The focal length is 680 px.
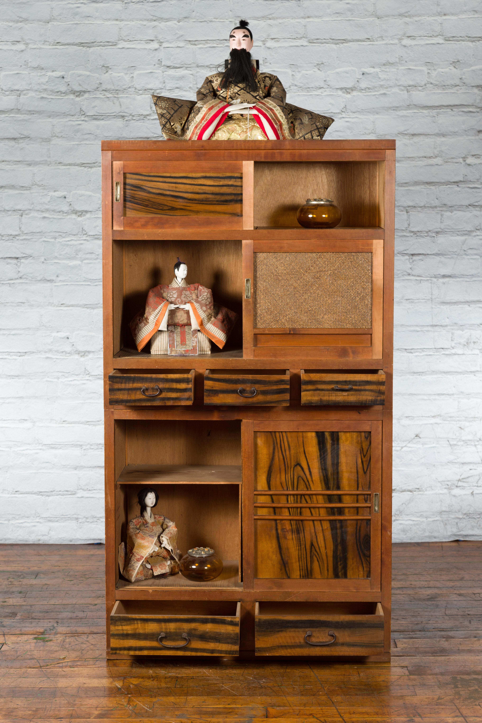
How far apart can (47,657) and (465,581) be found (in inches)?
65.5

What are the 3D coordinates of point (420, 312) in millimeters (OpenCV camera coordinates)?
(836, -226, 3186)

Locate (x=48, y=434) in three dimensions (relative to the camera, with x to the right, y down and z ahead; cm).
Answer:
(-91, 34, 323)

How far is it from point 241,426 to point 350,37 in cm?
193

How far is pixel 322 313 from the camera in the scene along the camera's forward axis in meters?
2.20

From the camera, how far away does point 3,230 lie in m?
3.16

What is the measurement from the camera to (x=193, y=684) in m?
2.12

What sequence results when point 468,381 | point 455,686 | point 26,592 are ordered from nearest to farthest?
point 455,686
point 26,592
point 468,381

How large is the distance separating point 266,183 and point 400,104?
1039 millimetres

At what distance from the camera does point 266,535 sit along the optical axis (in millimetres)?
2240

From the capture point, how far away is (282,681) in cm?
213

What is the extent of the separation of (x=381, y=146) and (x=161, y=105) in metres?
0.75

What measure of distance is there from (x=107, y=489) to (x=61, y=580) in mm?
830

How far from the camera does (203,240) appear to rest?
2480 mm

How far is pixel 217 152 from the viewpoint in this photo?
2160 mm

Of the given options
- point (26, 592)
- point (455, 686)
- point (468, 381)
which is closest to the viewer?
point (455, 686)

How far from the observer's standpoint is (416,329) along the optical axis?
10.5 ft

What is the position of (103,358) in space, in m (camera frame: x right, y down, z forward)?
(-0.44, -0.01, 2.22)

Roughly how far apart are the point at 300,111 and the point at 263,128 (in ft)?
0.59

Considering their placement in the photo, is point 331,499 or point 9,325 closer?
point 331,499

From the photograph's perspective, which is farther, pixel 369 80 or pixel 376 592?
pixel 369 80

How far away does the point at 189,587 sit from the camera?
2.29 metres

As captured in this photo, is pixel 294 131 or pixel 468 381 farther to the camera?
pixel 468 381
